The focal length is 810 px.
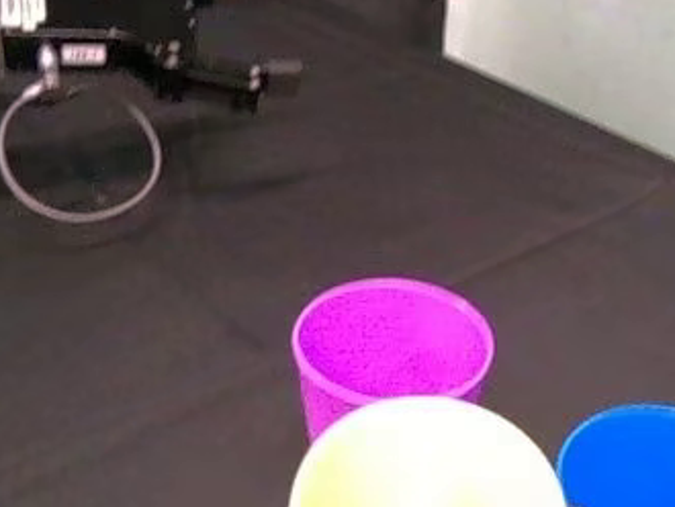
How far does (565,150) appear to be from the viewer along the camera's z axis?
0.567m

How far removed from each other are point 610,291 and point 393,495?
0.916ft

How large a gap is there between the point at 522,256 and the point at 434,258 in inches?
1.99

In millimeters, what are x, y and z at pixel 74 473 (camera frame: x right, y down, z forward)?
(-101, 85, 311)

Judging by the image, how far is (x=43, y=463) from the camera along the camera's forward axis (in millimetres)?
315

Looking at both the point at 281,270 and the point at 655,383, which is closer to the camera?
the point at 655,383

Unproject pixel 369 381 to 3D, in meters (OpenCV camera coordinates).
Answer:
(0.012, 0.049, 0.303)

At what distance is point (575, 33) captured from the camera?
928mm

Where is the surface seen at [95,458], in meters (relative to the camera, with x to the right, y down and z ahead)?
(-0.095, 0.081, 0.318)

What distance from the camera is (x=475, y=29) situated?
106.6 centimetres

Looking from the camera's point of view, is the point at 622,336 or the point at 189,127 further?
the point at 189,127

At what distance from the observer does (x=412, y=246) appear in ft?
1.496

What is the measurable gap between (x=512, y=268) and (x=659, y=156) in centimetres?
19.6

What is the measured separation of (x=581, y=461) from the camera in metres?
0.229

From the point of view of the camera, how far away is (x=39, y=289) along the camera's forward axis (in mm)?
412

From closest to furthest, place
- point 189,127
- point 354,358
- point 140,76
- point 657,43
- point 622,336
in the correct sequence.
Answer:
point 354,358
point 622,336
point 140,76
point 189,127
point 657,43

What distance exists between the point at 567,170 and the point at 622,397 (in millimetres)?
226

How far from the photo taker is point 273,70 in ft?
1.406

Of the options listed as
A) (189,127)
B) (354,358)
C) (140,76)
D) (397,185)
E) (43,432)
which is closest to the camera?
(354,358)

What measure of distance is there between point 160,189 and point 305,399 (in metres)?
0.275

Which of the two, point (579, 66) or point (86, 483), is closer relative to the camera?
point (86, 483)

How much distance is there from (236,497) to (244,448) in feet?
0.084

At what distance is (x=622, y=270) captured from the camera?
441 millimetres
